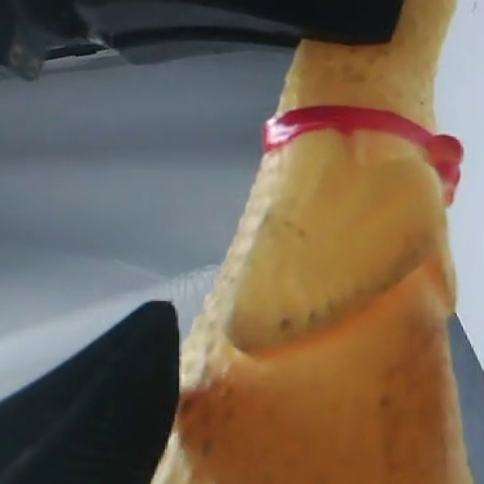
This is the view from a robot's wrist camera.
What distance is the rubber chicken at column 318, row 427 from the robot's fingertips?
1.9 centimetres

